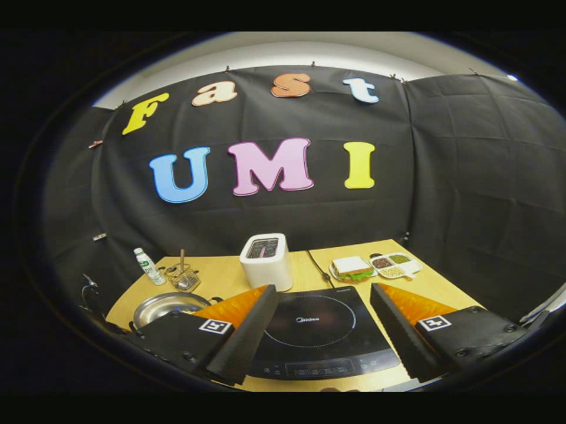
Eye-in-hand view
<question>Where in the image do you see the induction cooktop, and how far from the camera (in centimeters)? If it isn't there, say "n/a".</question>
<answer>(314, 330), 27.3 cm</answer>
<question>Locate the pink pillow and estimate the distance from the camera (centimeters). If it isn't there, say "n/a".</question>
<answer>n/a</answer>
